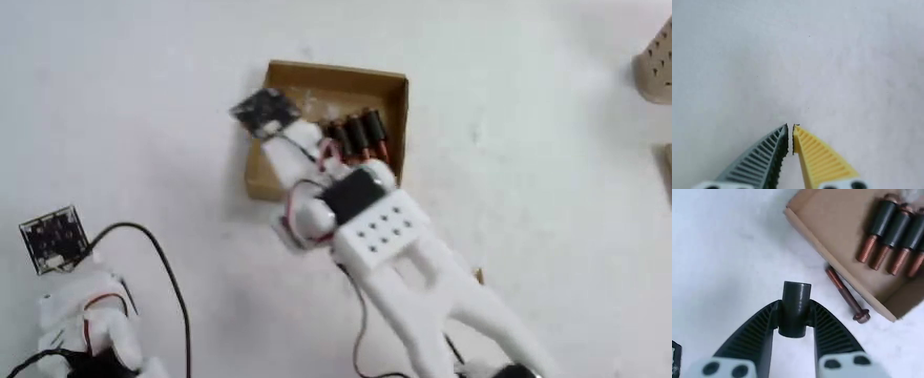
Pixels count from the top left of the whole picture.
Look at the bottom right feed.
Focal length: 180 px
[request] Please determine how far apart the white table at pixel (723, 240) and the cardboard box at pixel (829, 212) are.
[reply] ~5 inches
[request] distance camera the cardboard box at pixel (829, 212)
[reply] It's 8 inches away.
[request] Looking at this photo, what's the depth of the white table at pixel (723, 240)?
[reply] Approximately 8 inches.
